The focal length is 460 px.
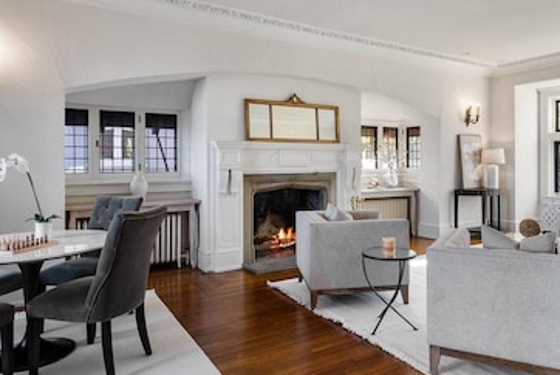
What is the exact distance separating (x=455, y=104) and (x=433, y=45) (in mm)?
1355

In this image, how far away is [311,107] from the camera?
5.79 meters

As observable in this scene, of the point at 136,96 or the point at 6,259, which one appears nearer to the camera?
the point at 6,259

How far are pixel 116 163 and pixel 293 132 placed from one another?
6.96 ft

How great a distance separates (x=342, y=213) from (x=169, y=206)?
2.09 metres

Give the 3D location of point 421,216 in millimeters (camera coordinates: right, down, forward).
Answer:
(2335, 460, 7380)

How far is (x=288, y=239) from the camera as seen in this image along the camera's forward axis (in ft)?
20.5

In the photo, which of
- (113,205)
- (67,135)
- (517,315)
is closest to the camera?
(517,315)

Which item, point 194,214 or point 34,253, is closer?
point 34,253

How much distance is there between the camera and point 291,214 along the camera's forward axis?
20.6 ft

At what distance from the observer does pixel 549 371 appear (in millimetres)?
2315

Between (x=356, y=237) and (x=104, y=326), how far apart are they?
202cm

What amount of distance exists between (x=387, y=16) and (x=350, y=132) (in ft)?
5.67

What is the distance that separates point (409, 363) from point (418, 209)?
4899mm

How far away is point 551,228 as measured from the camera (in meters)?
5.67

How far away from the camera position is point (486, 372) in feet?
8.63

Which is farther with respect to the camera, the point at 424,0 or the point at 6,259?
the point at 424,0

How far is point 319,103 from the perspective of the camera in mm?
5888

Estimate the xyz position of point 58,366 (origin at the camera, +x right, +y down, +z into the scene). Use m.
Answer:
(-1.34, 1.09, 2.97)

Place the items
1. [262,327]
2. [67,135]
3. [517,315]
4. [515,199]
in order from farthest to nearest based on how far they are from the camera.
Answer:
[515,199] > [67,135] > [262,327] > [517,315]

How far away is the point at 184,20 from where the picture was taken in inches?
187

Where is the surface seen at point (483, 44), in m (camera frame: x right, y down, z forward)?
(2.71, -1.90, 5.84)

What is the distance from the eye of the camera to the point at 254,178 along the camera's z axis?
5.50 m
